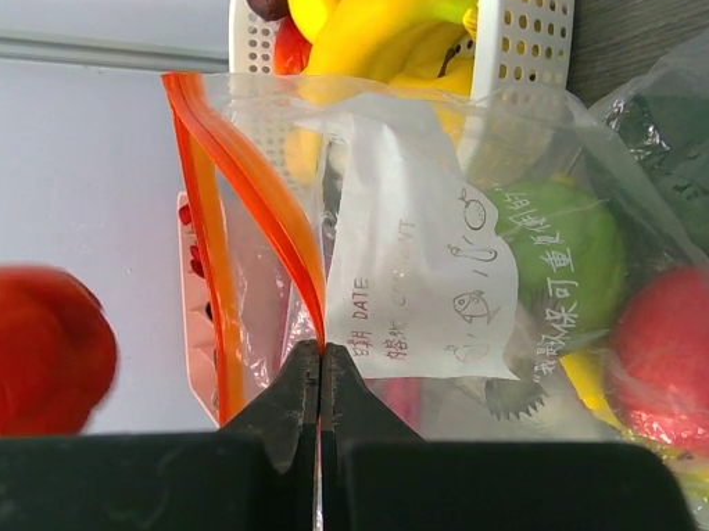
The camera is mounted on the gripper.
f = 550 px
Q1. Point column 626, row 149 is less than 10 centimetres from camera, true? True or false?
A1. false

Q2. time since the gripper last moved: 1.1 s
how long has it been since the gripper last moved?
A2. it's been 1.1 s since the gripper last moved.

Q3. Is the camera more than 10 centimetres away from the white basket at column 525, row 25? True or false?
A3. true

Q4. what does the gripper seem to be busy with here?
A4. opening or closing a zip bag

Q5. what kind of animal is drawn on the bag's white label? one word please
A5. fish

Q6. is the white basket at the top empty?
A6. no, there are bananas and other things in it.

